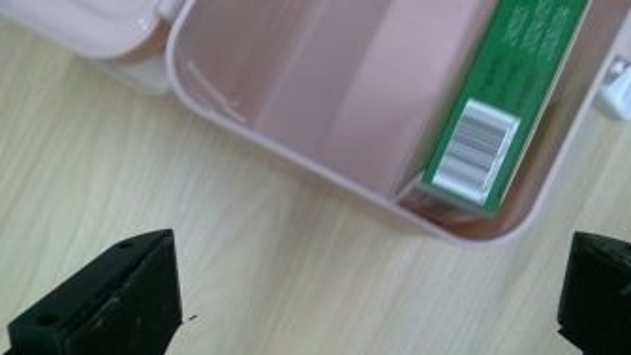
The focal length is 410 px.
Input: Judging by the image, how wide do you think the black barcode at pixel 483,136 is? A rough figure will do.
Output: 2 centimetres
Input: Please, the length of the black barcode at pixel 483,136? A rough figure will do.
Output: 3 centimetres
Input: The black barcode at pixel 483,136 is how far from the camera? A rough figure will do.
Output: 14 centimetres
